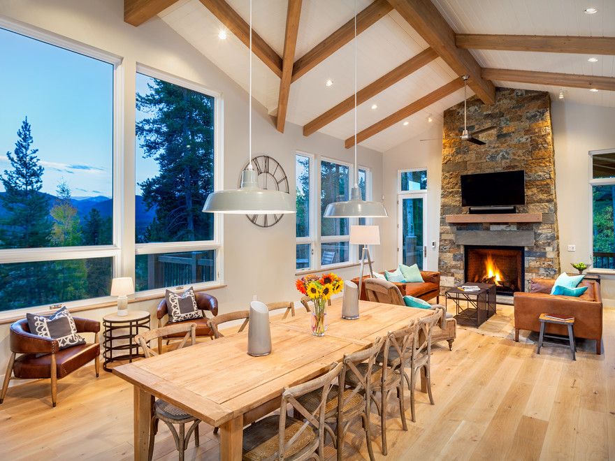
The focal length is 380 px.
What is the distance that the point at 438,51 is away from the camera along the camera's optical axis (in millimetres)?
5257

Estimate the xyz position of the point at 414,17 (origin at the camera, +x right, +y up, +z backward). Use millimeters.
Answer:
(1254, 2512, -4494)

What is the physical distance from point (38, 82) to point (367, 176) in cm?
657

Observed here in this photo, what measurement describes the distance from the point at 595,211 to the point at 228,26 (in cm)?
688

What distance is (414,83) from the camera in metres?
6.67

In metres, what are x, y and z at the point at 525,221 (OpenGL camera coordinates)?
(4.02, 0.16, -7.05)

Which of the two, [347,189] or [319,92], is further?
[347,189]

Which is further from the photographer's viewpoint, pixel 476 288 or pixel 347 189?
pixel 347 189

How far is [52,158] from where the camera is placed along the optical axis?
3.85 meters

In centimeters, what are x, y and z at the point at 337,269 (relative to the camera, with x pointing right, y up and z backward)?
(62, -80, -784)

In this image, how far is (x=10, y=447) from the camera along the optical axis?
2.57 meters

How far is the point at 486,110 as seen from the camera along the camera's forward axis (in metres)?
7.58

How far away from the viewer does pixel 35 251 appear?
3688 mm

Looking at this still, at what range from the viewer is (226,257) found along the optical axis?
5.53 m

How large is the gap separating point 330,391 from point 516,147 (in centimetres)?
665

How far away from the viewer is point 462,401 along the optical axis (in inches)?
128

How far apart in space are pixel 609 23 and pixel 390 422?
450cm

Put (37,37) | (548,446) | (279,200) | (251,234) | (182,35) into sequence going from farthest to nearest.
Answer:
(251,234) > (182,35) > (37,37) > (548,446) > (279,200)

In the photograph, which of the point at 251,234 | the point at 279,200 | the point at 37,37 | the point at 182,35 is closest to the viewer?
the point at 279,200

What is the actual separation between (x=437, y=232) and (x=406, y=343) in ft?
20.5

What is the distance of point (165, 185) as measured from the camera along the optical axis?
486 cm

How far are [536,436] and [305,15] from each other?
15.6ft

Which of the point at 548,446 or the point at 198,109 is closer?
the point at 548,446
